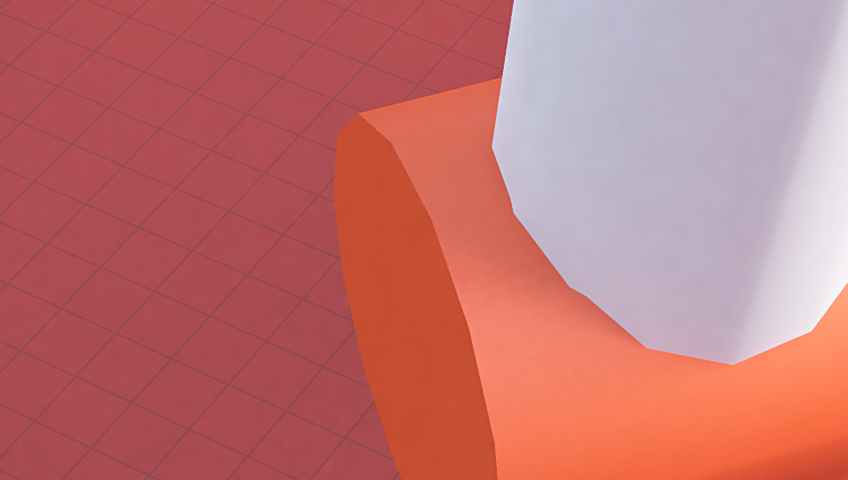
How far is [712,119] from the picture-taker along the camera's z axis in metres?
0.418

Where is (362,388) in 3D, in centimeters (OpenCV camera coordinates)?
(-1.7, 4.1, 76.8)

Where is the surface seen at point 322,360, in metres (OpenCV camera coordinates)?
(-0.029, 0.034, 0.775)

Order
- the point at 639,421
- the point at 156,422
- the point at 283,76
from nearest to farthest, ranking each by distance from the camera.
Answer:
1. the point at 639,421
2. the point at 156,422
3. the point at 283,76

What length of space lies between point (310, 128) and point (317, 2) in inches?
2.36

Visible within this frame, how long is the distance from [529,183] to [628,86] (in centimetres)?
4.6

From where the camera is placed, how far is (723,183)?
17.02 inches

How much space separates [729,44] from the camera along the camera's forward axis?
1.320 feet

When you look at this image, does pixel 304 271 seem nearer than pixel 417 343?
No

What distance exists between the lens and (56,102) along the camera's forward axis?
85.3 centimetres

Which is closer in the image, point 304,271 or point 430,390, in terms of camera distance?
point 430,390

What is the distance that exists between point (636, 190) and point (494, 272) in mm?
39

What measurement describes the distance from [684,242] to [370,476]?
1.019 ft

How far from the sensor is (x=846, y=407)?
0.492 m

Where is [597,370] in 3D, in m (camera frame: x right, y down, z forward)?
(0.030, 0.022, 0.472)

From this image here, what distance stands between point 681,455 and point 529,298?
1.66 inches

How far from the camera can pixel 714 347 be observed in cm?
47.4

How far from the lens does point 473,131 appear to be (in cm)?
48.6

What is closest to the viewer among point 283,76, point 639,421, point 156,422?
point 639,421

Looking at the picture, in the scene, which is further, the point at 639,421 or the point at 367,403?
the point at 367,403

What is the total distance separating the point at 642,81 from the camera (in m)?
0.418

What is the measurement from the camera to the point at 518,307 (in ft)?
1.534

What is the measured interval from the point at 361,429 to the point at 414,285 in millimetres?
267
